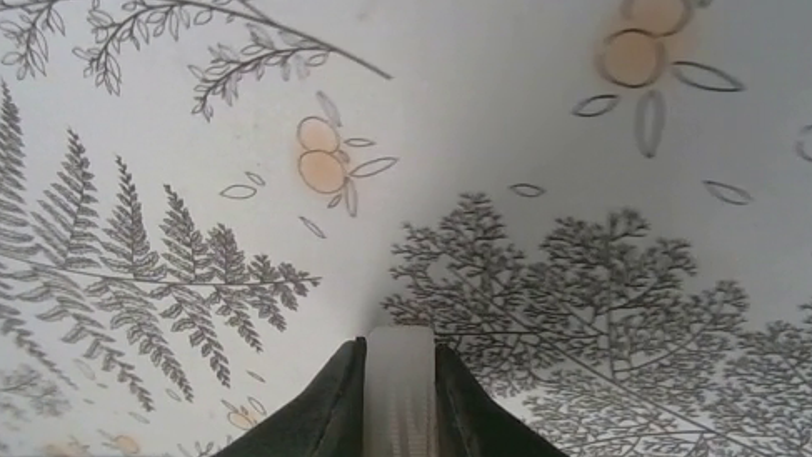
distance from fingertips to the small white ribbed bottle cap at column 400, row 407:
1.6 centimetres
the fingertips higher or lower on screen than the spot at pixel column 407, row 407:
higher
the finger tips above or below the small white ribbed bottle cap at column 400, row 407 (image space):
above
